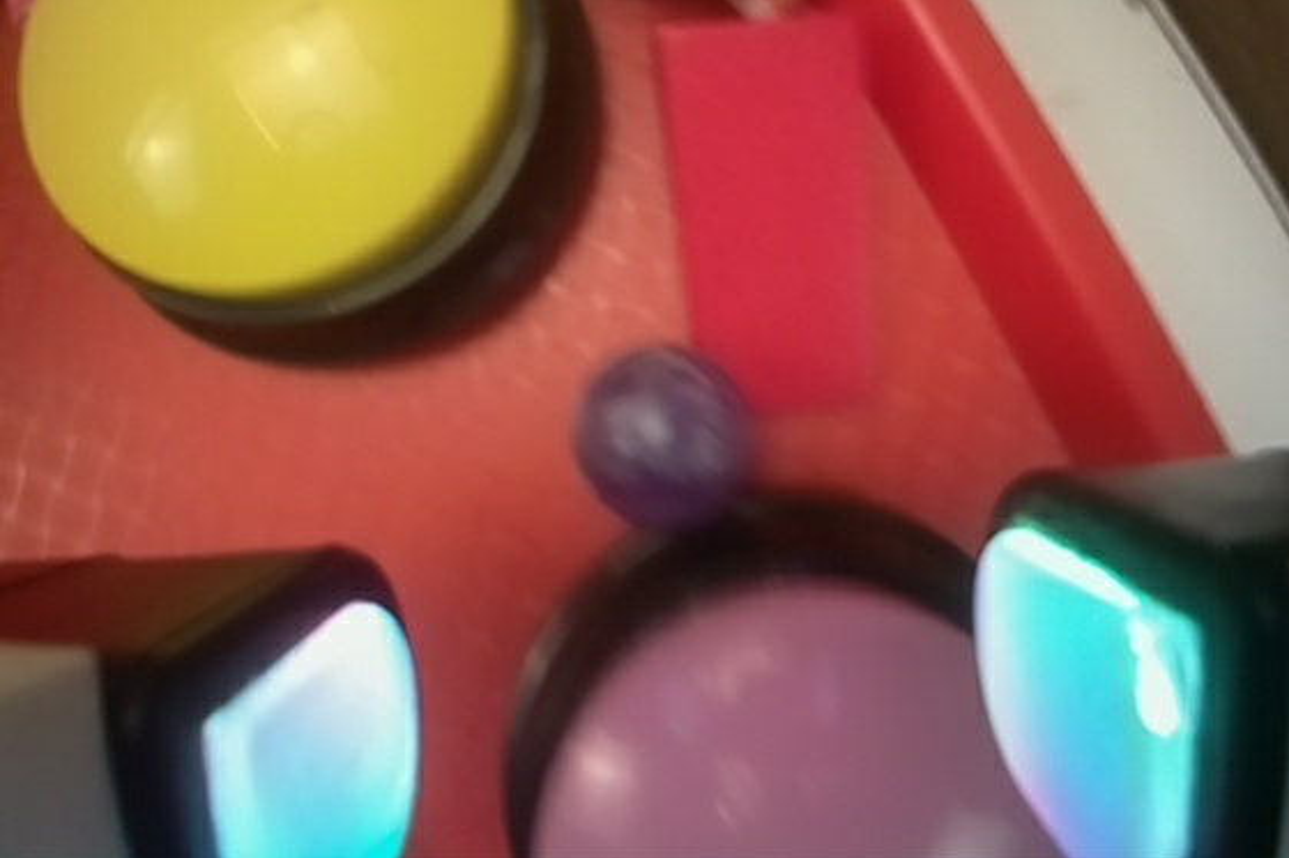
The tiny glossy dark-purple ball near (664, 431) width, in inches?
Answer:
Looks like 1.0 inches.
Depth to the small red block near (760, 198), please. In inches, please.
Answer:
Roughly 4.5 inches.
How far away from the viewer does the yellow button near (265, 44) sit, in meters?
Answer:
Depth: 0.092 meters.
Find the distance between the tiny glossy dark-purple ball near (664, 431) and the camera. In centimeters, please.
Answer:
Maybe 10.2 centimeters.
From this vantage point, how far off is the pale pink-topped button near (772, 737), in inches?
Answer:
The pale pink-topped button near (772, 737) sits about 3.7 inches away.
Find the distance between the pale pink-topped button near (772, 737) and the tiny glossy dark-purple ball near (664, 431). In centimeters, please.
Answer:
Roughly 4.1 centimeters.
